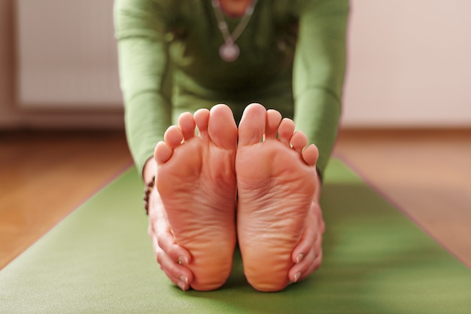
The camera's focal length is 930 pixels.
I want to know how far the dark bracelet @ (148, 193) is from the camera. (in m) Format: JSON
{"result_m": 1.27}

